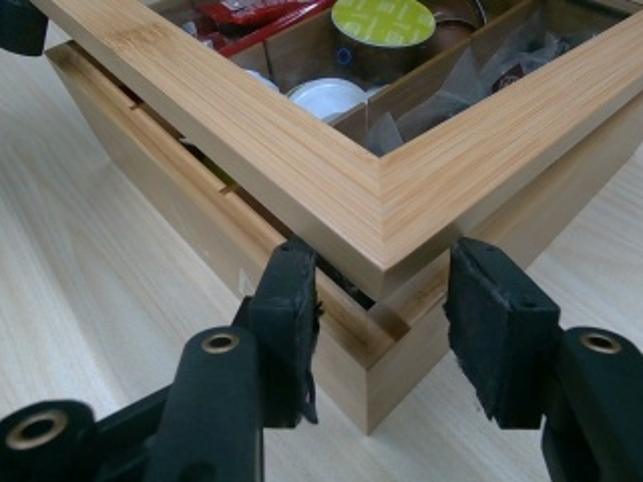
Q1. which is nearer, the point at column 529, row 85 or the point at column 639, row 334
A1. the point at column 529, row 85

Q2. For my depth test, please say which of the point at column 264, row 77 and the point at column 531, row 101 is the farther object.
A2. the point at column 264, row 77

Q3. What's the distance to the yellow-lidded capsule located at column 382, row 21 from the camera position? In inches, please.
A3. around 8.5 in

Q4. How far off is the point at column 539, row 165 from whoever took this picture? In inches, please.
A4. around 4.4 in

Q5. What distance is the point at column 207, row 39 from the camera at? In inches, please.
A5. around 8.6 in

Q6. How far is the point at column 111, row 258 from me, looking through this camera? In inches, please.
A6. around 9.3 in

